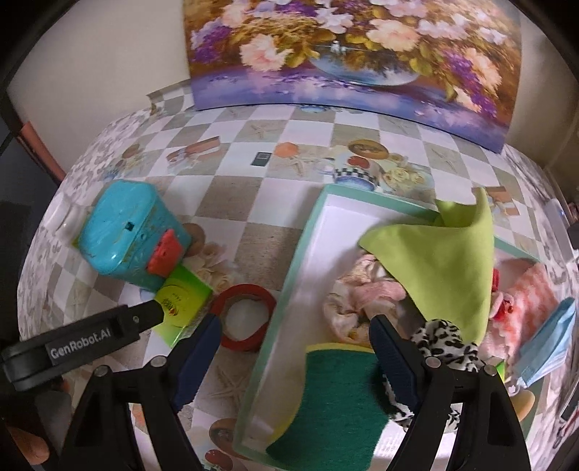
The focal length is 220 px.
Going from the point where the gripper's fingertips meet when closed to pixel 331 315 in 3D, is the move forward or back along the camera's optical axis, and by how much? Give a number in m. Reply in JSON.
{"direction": "forward", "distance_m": 0.025}

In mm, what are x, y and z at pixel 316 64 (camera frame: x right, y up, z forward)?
(35, 295, 248)

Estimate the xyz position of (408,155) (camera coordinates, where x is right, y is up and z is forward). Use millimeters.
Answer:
(150, 130, 242)

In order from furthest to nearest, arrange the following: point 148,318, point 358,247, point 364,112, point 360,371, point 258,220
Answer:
point 364,112
point 258,220
point 358,247
point 148,318
point 360,371

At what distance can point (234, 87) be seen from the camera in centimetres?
30.0

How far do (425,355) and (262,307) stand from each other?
0.13 m

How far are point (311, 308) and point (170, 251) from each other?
132mm

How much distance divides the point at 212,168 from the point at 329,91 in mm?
219

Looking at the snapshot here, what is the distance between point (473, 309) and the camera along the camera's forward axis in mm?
112

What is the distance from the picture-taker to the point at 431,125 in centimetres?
26.9

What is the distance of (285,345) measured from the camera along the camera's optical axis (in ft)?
0.54

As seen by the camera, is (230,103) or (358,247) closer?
(358,247)

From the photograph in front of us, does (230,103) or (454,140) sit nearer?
(454,140)

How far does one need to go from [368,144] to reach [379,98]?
0.353ft

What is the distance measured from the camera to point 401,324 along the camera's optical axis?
5.73 inches

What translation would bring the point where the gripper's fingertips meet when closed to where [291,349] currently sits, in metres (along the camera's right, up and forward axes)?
(-0.002, -0.037, 0.035)

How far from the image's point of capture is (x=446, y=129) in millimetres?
263

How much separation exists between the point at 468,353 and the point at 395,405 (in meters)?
0.05

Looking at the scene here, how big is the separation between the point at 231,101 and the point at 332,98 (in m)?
0.18

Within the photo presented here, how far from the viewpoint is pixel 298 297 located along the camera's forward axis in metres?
0.18

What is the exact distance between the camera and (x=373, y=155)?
0.802 ft

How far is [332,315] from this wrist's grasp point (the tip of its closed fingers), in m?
0.04

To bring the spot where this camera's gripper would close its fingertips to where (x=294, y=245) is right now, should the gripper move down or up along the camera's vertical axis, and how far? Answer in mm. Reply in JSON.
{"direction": "up", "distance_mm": 46}

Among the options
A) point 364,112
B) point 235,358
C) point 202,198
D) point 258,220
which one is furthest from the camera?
point 364,112

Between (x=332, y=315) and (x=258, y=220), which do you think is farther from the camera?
(x=258, y=220)

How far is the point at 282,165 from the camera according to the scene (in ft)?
0.81

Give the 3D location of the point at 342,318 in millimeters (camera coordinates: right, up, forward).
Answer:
(35, -45, 151)
